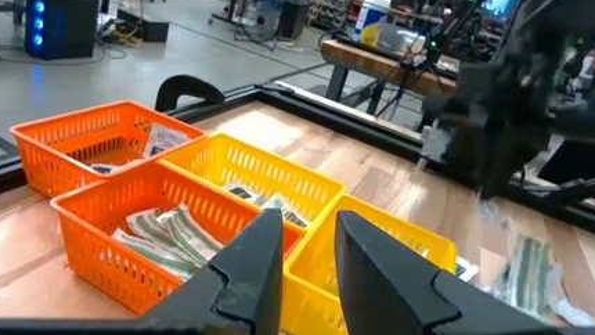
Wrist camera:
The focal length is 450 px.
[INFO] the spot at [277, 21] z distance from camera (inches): 150.5
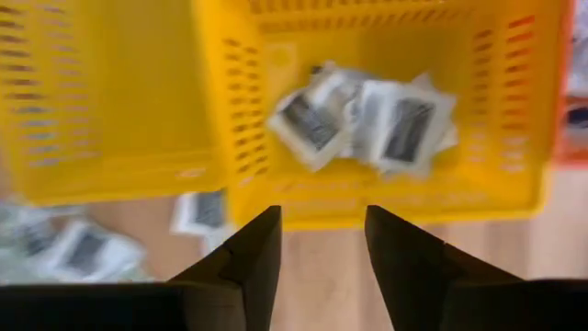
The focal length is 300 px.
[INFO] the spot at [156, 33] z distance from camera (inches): 7.1
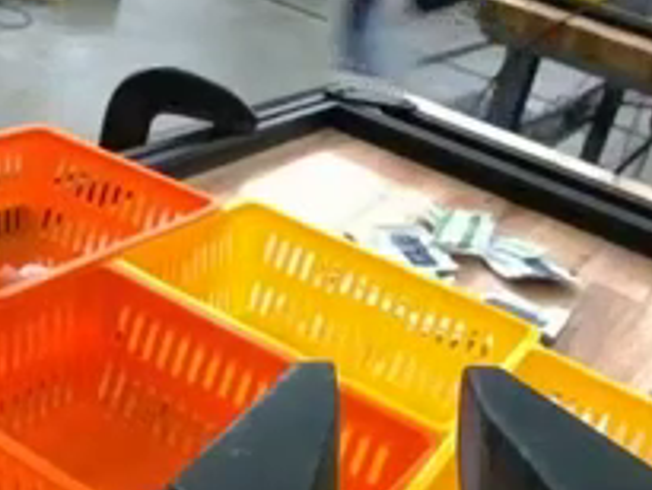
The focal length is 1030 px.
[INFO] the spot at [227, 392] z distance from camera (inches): 15.2
